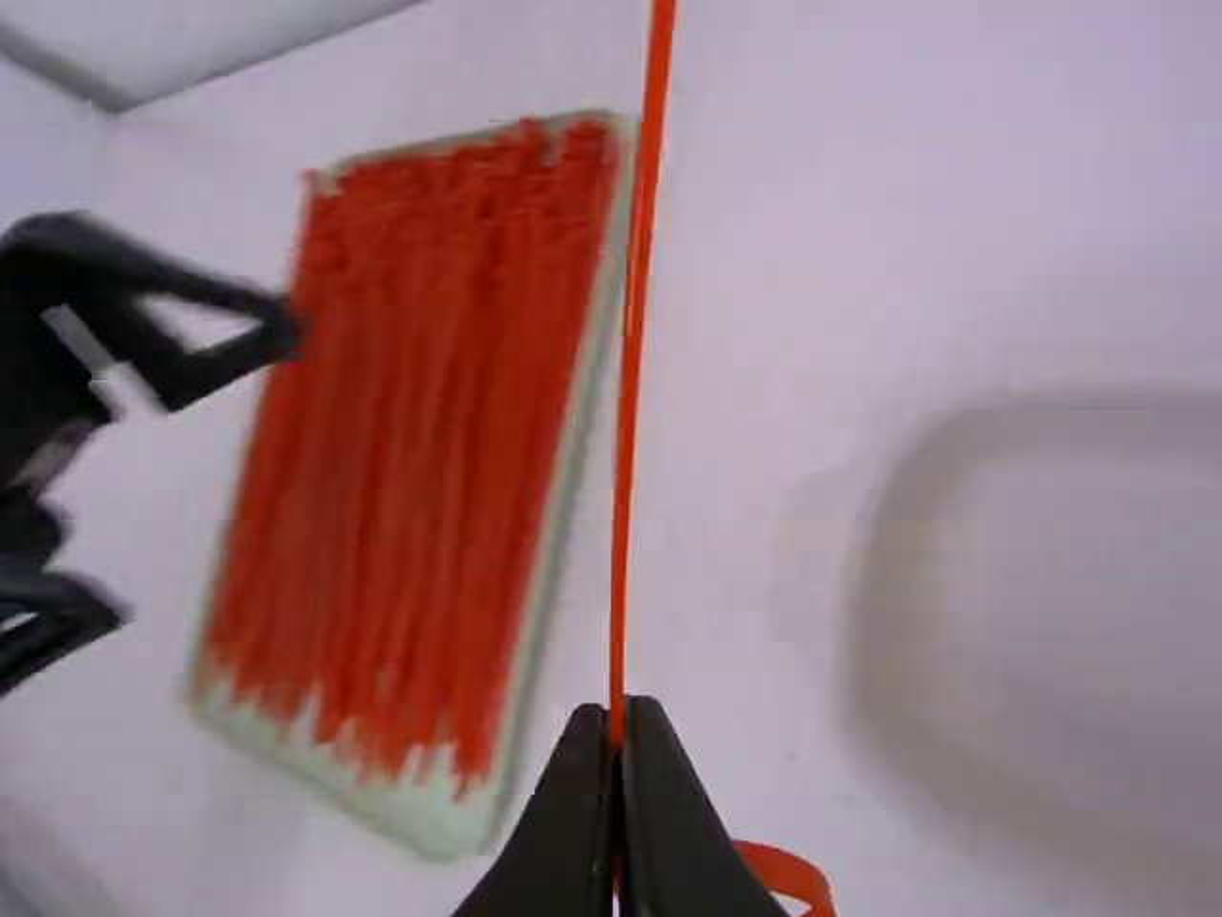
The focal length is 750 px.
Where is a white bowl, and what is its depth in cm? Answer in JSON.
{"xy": [1072, 610], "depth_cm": 23.5}
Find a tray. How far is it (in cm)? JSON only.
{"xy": [411, 449], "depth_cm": 40.2}
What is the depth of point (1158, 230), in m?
0.244
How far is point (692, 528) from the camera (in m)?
0.314
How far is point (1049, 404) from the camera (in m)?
0.251
